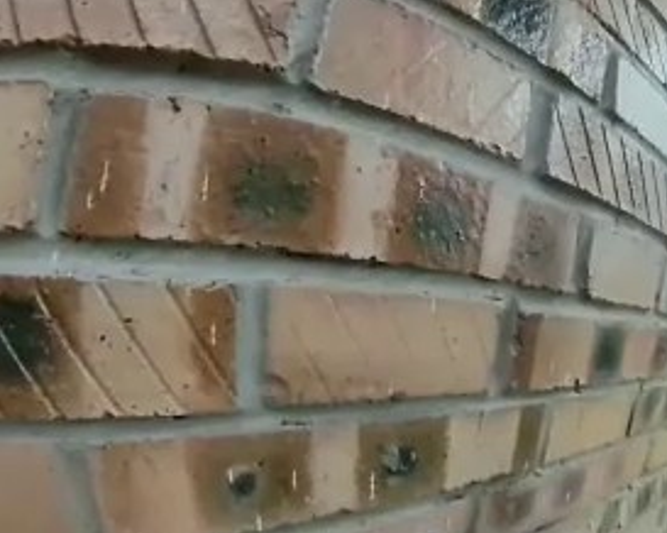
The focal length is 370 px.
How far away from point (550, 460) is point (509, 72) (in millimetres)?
244

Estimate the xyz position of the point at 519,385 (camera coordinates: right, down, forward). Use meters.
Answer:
(0.103, 0.065, 0.183)

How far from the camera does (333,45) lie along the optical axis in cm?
14.8

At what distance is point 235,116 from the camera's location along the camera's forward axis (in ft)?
0.462

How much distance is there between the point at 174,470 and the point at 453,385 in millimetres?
130

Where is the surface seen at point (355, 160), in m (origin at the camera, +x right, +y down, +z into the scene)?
(0.008, -0.042, 0.153)

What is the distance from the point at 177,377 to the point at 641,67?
0.337 meters

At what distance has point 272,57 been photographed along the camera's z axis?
0.469 feet

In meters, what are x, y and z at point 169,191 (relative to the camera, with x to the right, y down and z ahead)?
(-0.057, -0.027, 0.136)

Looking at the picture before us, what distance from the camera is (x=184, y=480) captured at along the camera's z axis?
137 millimetres

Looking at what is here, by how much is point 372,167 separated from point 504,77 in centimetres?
8.8

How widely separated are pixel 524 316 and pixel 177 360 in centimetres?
16.6

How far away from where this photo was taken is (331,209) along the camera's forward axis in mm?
151

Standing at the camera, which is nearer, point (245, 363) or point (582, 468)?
point (245, 363)

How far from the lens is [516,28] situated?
171 millimetres

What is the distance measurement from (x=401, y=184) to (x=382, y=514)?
6.30 inches

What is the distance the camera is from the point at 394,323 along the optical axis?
160 mm

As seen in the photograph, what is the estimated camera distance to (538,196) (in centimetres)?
18.0

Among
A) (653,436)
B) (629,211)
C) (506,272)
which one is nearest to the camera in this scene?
(506,272)

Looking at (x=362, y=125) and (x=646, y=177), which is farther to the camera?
(x=646, y=177)

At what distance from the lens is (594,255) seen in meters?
0.196

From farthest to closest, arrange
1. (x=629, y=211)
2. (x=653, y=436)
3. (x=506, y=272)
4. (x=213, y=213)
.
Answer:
(x=653, y=436), (x=629, y=211), (x=506, y=272), (x=213, y=213)

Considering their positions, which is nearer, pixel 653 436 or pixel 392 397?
pixel 392 397
